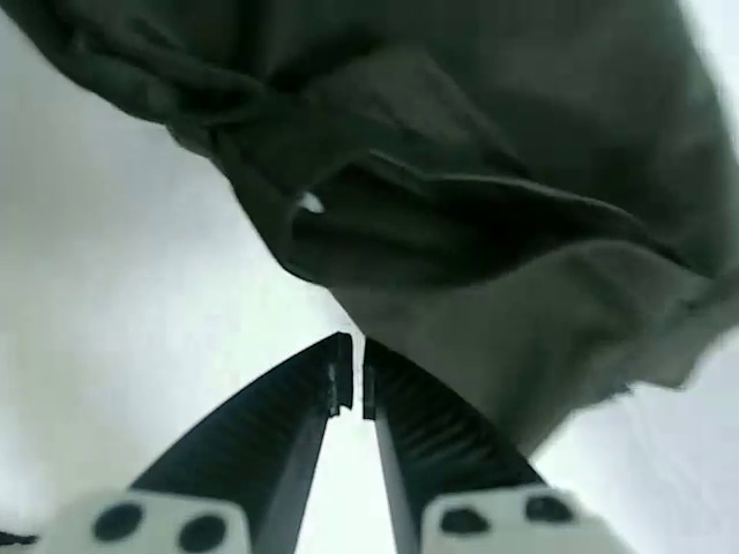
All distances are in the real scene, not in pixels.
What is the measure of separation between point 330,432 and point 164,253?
3.40 inches

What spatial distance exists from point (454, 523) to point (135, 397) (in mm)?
152

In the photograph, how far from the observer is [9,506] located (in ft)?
0.681

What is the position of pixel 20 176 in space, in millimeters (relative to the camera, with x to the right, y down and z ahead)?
(-110, -31, 159)

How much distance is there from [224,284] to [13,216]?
6.8 cm

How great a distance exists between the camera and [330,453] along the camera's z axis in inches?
7.73

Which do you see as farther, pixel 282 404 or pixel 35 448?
pixel 35 448

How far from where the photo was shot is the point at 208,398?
0.617 ft

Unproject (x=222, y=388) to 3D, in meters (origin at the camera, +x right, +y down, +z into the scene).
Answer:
(-0.057, 0.040, 0.186)

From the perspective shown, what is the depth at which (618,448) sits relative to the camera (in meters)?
0.194

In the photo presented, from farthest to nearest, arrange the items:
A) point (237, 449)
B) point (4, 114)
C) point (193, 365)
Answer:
point (193, 365), point (4, 114), point (237, 449)

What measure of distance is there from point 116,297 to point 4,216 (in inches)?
1.62

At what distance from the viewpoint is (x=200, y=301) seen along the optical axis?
0.570 feet

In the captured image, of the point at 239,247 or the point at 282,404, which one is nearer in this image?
the point at 282,404

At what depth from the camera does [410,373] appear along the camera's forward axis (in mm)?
118

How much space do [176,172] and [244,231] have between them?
0.026 metres

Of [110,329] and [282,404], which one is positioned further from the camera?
[110,329]

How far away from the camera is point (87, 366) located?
0.603 feet

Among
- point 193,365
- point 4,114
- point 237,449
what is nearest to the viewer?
point 237,449

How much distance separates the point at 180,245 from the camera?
16.7 centimetres

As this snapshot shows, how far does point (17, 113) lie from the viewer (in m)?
0.152

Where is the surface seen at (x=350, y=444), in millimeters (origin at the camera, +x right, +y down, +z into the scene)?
(-12, 63, 195)

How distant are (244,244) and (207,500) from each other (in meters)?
0.100
